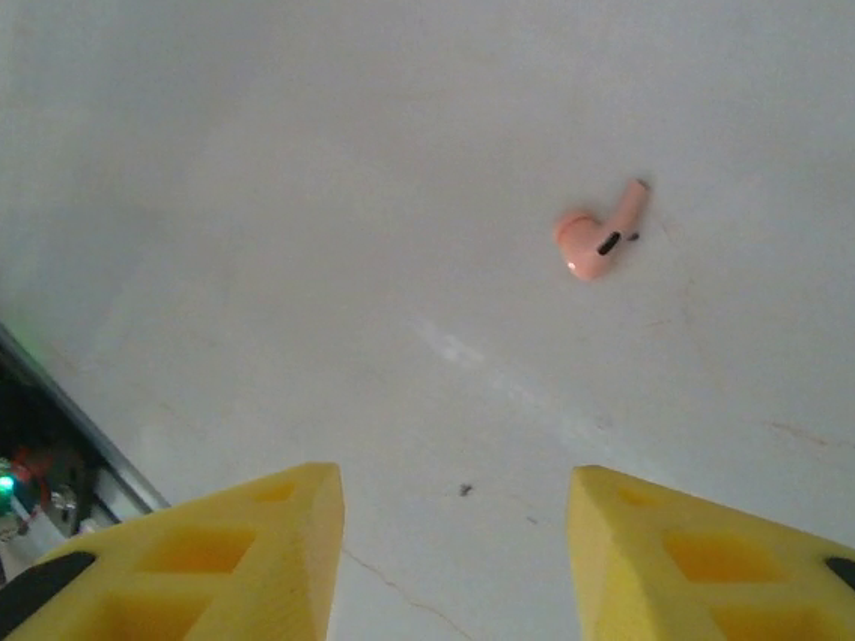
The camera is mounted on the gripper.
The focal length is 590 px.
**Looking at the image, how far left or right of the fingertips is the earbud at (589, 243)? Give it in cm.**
right: 4.1

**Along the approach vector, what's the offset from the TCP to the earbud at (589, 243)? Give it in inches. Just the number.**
3.9

